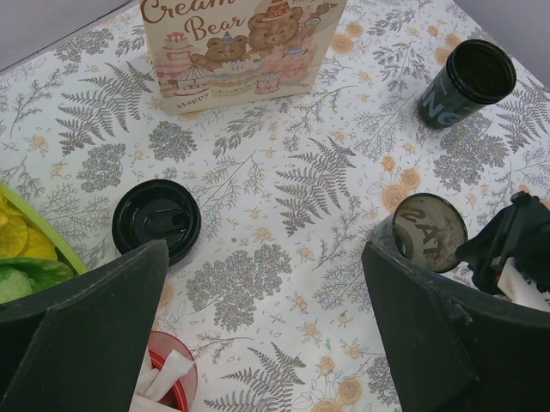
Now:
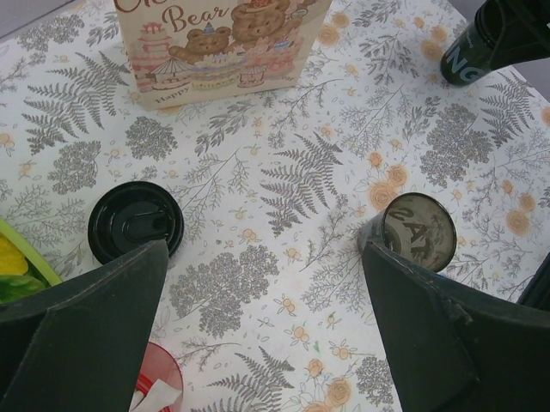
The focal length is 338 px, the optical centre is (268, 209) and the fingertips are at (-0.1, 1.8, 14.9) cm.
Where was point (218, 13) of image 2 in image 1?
[236, 22]
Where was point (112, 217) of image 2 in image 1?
[134, 213]
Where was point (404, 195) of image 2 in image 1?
[414, 195]
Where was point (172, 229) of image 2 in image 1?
[189, 226]
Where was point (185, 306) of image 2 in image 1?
[200, 301]
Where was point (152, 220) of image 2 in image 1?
[172, 216]
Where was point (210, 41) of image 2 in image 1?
[228, 49]
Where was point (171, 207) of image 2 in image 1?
[190, 205]
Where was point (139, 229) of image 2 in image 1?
[159, 224]
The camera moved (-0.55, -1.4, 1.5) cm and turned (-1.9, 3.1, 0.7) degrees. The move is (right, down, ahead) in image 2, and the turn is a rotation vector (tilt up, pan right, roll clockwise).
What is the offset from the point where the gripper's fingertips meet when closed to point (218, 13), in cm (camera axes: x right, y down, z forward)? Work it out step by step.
Same point in image 1: (236, 22)
Lens distortion: small
Corrected for the turn = (236, 22) rotated by (1.9, -3.1, -0.7) degrees = (214, 6)
Shift in y = 6 − 13 = -7 px, too small to triangulate
Depth by eye ≈ 29.5 cm
Right of the camera ≈ -4.4 cm
Down from the camera ≈ -17.3 cm
Offset = (right, down, depth) − fingertips = (-4.4, -17.3, 29.5) − (-0.1, 1.8, 14.9) = (-4.3, -19.1, 14.6) cm
Is that point where the fingertips would close? no
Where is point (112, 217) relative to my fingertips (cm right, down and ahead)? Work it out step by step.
Same point in image 1: (134, 213)
Lens distortion: small
Corrected for the turn = (134, 213) rotated by (1.9, -3.1, -0.7) degrees = (112, 204)
Shift in y = 204 − 217 = -13 px
Pixels from centre = 204 − 209 = -5 px
Depth = (focal length × move down − pixels from centre × move ahead) ÷ shift = (338 × (-1.4) − (-5) × 1.5) ÷ (-13) = (-473.2 − (-7.5)) ÷ (-13) = -465.7 ÷ (-13) = 35.8 cm
Right of the camera ≈ -16.7 cm
Down from the camera ≈ 0.9 cm
Offset = (right, down, depth) − fingertips = (-16.7, 0.9, 35.8) − (-0.1, 1.8, 14.9) = (-16.6, -0.9, 20.9) cm
Is that point where the fingertips would close? no
